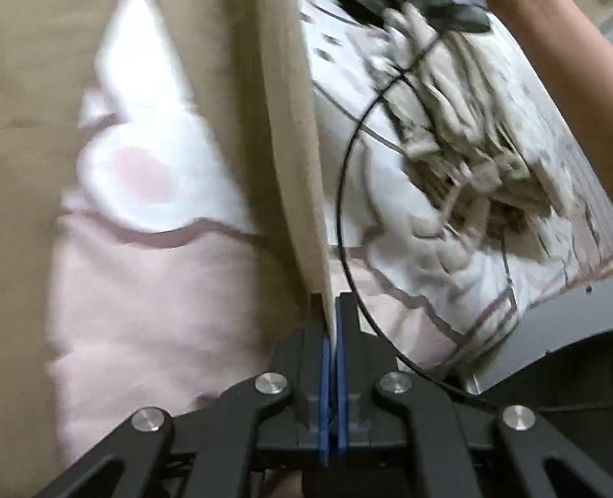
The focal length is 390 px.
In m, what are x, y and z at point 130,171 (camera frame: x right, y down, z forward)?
(-0.123, -0.050, 0.250)

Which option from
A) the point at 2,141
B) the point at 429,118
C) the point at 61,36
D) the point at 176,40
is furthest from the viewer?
the point at 429,118

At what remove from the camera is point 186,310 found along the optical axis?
0.24 m

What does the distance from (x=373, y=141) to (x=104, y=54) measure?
0.31 metres

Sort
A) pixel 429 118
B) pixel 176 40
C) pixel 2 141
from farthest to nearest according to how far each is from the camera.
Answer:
pixel 429 118
pixel 176 40
pixel 2 141

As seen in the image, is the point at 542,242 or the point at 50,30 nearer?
the point at 50,30

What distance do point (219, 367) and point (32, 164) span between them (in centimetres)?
17.9

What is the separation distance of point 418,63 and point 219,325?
373 millimetres

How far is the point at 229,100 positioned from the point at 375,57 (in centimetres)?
26.5

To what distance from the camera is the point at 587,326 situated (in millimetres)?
381

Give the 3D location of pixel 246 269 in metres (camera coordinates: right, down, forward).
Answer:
(-0.043, 0.015, 0.277)

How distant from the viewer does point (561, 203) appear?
44.1cm

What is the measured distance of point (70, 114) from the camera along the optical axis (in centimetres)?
23.4

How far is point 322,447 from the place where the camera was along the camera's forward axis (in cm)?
7.1

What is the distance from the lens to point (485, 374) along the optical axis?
486mm

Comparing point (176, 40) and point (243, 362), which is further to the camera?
point (176, 40)

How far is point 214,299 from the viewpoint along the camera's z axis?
254 mm

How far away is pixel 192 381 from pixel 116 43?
28.0 cm

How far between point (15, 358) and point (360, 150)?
0.38 m

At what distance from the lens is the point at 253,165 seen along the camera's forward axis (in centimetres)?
32.2

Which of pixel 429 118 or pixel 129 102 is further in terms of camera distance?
pixel 429 118

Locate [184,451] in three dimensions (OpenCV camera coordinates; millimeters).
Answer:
(-24, 41, 68)

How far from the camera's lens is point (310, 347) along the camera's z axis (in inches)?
3.85
